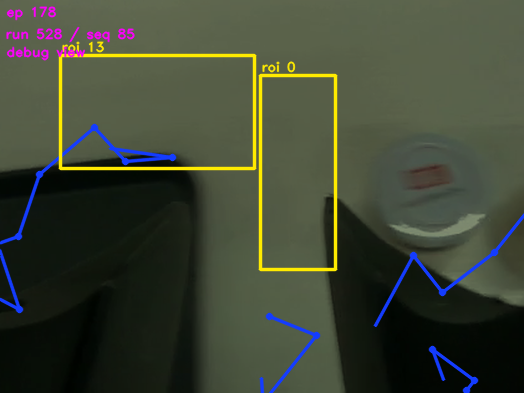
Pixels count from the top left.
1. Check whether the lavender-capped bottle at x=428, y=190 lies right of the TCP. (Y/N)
Y
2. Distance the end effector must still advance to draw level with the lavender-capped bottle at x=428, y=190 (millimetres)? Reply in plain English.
The forward distance from the fingertips along the gripper's pointing direction to the lavender-capped bottle at x=428, y=190 is 65 millimetres.
